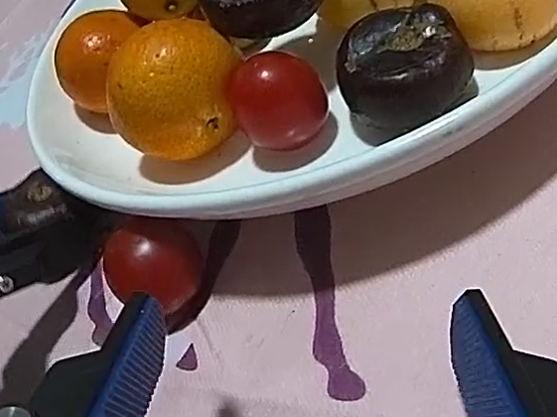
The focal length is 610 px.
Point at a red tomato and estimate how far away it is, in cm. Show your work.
Pixel: (275, 92)
Edge pixels: (261, 53), (296, 148)
Size in the image = sqrt((296 - 261)**2 + (148 - 53)**2) = 101 px
Physical size ~ 3.0 cm
Distance = focal length * physical size / size in the image = 610 * 3.0 / 101 = 18.1 cm
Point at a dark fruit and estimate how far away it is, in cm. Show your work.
Pixel: (402, 66)
Edge pixels: (343, 95), (461, 36)
Size in the image = sqrt((461 - 343)**2 + (95 - 36)**2) = 132 px
Physical size ~ 3.7 cm
Distance = focal length * physical size / size in the image = 610 * 3.7 / 132 = 17.1 cm
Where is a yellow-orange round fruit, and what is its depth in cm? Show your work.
Pixel: (170, 69)
Edge pixels: (167, 159), (175, 20)
Size in the image = sqrt((175 - 167)**2 + (159 - 20)**2) = 139 px
Physical size ~ 4.4 cm
Distance = focal length * physical size / size in the image = 610 * 4.4 / 139 = 19.3 cm
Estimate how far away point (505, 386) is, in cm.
8.7
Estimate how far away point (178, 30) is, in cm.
18.5
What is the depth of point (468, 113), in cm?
13.4
